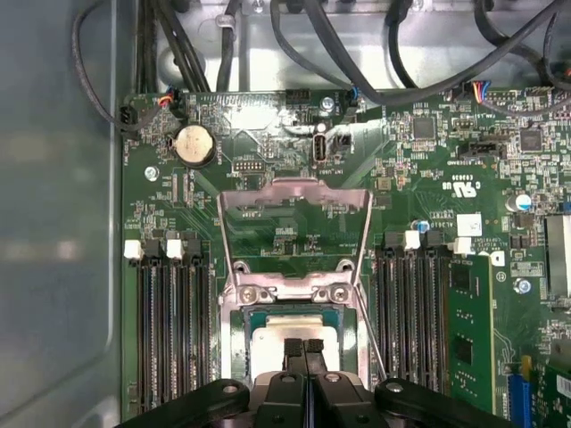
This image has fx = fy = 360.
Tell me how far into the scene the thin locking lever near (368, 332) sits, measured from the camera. I'd say 0.182 m.
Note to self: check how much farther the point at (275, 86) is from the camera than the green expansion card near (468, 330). Something like 0.043 m.
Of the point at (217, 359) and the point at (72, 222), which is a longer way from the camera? The point at (217, 359) is deeper.
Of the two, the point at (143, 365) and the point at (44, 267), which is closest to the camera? The point at (44, 267) sits closer.
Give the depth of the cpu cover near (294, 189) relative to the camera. 0.187 m.
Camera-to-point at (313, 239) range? It's 0.187 m away.
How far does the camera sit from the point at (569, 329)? I'd say 0.184 m.
